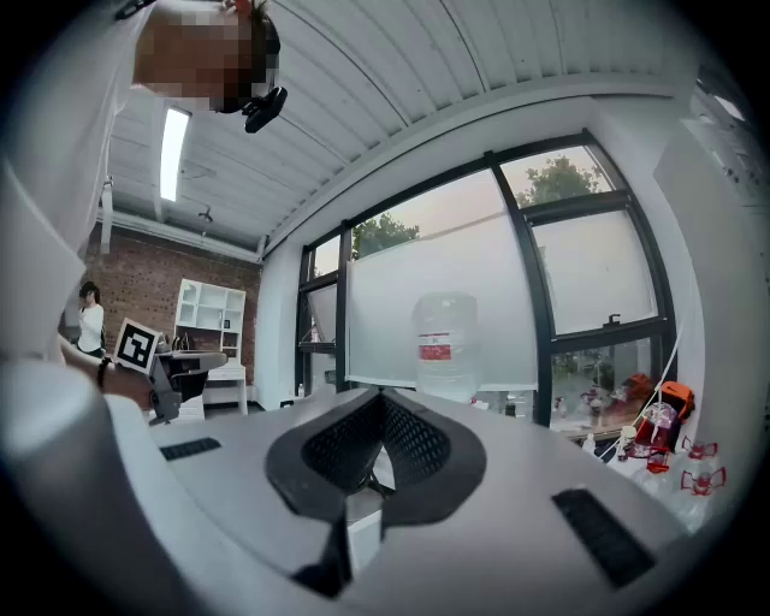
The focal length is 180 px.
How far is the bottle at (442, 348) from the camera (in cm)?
68.6
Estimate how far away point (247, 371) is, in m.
2.519
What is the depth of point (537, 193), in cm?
95.9
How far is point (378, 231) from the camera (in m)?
1.851
